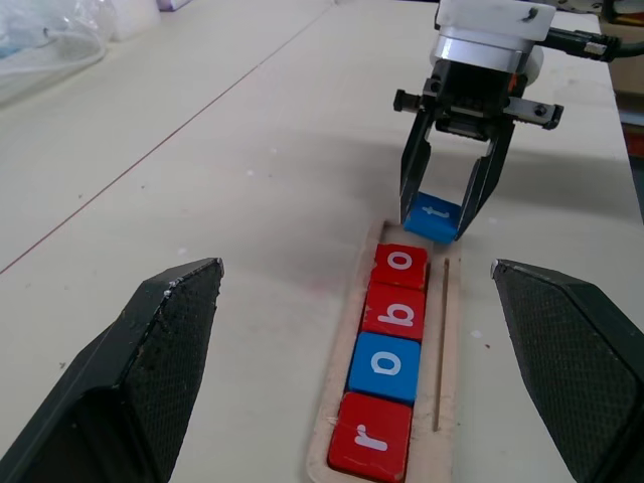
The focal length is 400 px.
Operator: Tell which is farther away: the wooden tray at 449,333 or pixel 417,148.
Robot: pixel 417,148
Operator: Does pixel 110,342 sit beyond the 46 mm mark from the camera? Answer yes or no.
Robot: yes
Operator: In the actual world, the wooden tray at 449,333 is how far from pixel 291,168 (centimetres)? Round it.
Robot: 18 cm
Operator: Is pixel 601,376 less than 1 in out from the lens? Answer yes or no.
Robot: no
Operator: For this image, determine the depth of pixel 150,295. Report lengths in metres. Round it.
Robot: 0.07 m
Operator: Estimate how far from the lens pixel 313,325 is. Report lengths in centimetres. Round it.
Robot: 22 cm
